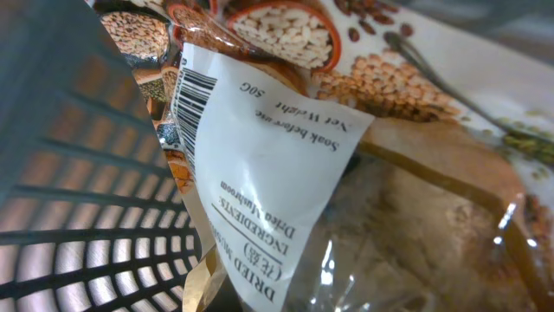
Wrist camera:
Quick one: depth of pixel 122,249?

27.2 cm

